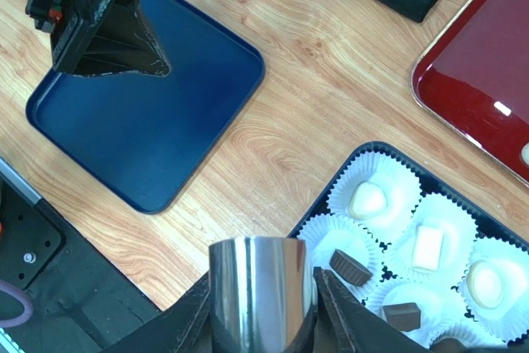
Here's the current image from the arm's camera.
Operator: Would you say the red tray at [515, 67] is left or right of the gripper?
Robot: right
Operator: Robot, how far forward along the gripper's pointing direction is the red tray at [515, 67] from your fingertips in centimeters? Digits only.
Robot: 27.2
